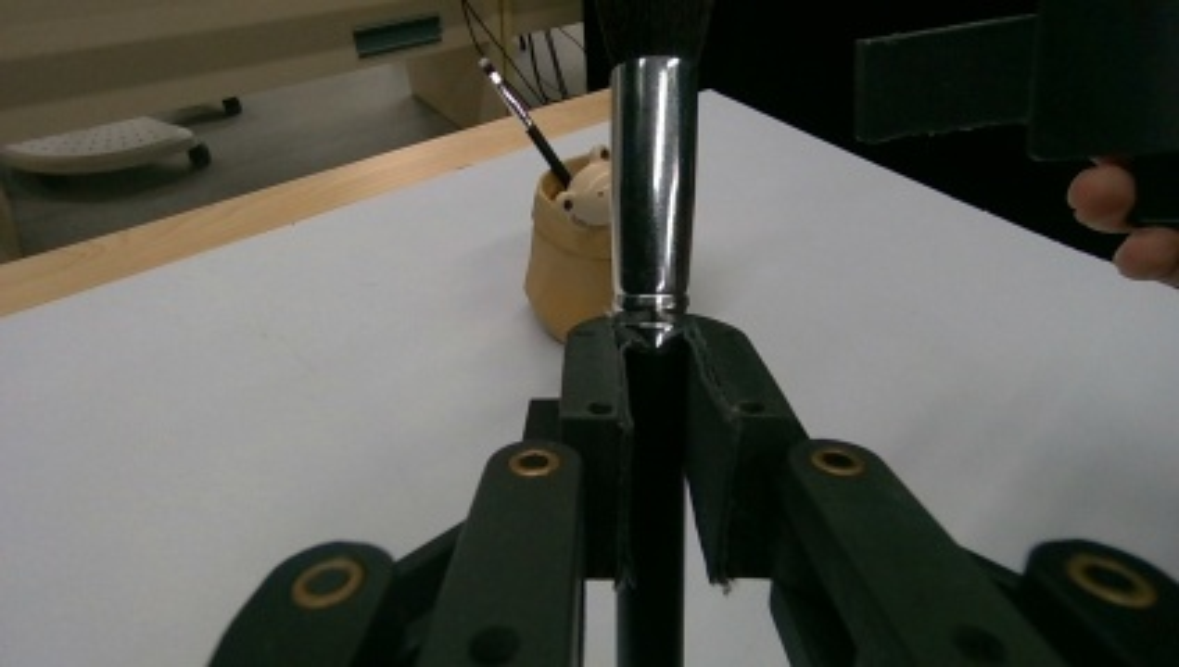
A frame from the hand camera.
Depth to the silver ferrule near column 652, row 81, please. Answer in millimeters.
80 mm.
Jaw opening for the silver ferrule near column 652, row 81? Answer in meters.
0.011 m.
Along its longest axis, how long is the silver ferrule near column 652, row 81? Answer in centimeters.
3.5 cm.
